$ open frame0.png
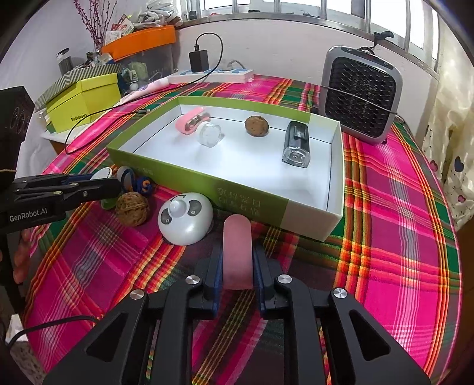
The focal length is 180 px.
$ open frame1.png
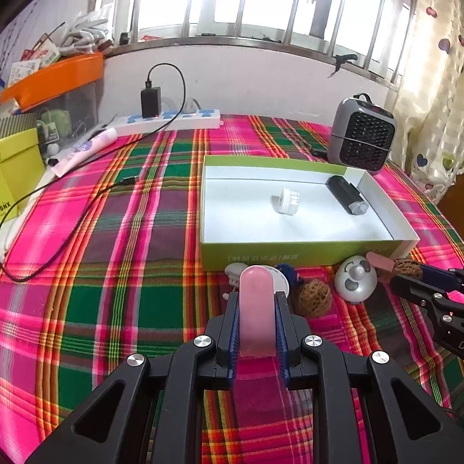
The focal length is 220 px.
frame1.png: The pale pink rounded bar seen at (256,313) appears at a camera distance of 10 cm.
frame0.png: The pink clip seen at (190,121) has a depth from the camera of 22 cm.
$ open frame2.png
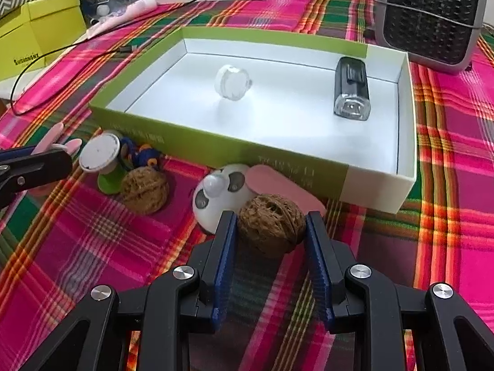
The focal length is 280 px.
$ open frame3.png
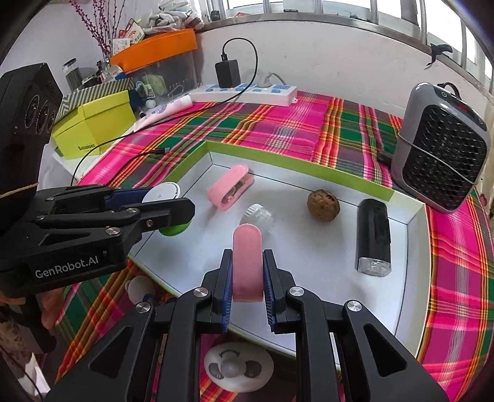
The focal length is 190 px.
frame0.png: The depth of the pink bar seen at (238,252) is 10 cm.
